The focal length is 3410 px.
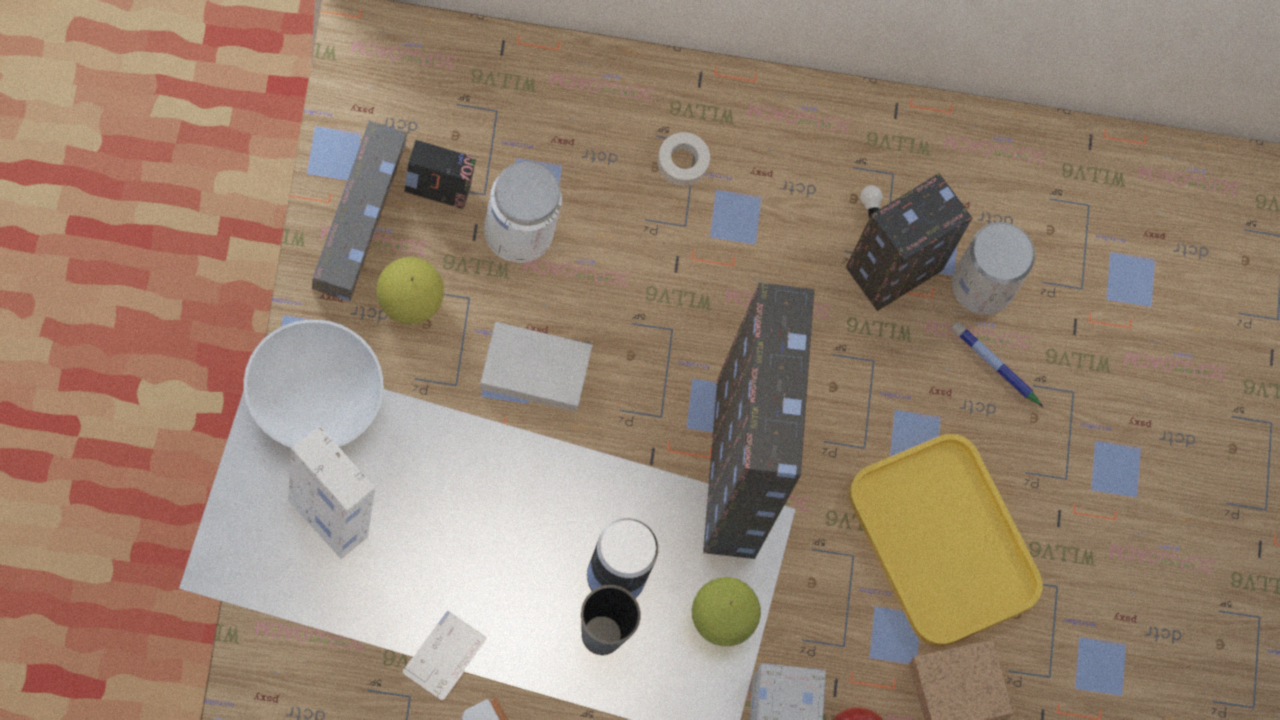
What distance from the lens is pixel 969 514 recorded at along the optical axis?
12.495 feet

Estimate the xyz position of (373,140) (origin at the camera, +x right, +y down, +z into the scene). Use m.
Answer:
(-0.299, -0.247, 3.836)

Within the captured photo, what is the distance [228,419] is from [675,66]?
917 millimetres

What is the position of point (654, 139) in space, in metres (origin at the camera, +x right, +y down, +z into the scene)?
(0.017, -0.253, 3.916)

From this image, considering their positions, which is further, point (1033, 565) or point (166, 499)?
point (166, 499)

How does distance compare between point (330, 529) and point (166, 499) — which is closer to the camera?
point (330, 529)

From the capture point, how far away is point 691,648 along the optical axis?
372.4cm

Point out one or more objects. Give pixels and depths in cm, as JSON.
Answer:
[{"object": "marker", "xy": [995, 362], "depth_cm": 386.2}, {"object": "cup", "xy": [608, 619], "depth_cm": 371.9}]

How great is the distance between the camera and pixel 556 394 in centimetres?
377.8

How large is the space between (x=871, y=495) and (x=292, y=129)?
1.22 metres

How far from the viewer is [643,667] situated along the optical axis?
3.71m

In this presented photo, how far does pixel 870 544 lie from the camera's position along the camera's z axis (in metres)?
3.79

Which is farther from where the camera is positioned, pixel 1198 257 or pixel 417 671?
pixel 1198 257

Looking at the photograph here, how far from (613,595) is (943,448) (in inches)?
17.08

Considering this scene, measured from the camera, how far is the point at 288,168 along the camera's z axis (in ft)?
15.23

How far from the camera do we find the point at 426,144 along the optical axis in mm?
3786

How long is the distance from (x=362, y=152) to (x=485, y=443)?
1.176ft

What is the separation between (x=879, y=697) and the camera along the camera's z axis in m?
3.73
